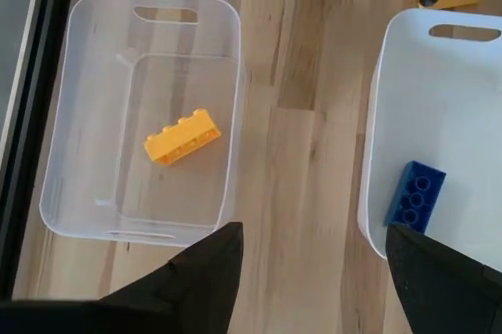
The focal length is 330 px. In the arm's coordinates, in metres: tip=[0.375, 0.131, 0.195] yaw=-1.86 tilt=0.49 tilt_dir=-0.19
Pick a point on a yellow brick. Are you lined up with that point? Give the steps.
Yellow brick: pixel (182, 137)
Going straight down, the gripper lands at: (314, 231)
Gap right in the image: about -0.119 m
Gap up in the image: about 0.086 m
Image right, in the arm's axes = (cos(yaw), sin(yaw)) = (cos(-1.86), sin(-1.86)) = (-0.285, -0.958)
Image up, in the arm's axes = (-sin(yaw), cos(yaw)) = (0.958, -0.285)
Move = gap right * image right + gap up * image up = -0.119 * (-0.285, -0.958) + 0.086 * (0.958, -0.285) = (0.116, 0.089) m
Target = tip + move = (0.375, 0.131) + (0.116, 0.089) = (0.491, 0.220) m
Length of the move = sqrt(0.116^2 + 0.089^2) = 0.146 m
Lined up (within 0.02 m)? 0.146 >= 0.02, so no
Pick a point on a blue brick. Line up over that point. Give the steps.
Blue brick: pixel (416, 195)
Going straight down, the gripper lands at: (314, 231)
Gap right in the image: about 0.093 m
Gap up in the image: about 0.033 m
Image right, in the arm's axes = (cos(yaw), sin(yaw)) = (cos(-1.86), sin(-1.86)) = (-0.285, -0.958)
Image up, in the arm's axes = (-sin(yaw), cos(yaw)) = (0.958, -0.285)
Move = gap right * image right + gap up * image up = 0.093 * (-0.285, -0.958) + 0.033 * (0.958, -0.285) = (0.005, -0.098) m
Target = tip + move = (0.375, 0.131) + (0.005, -0.098) = (0.380, 0.033) m
Length of the move = sqrt(0.005^2 + (-0.098)^2) = 0.098 m
Lined up before the move (within 0.02 m)? 0.098 >= 0.02, so no
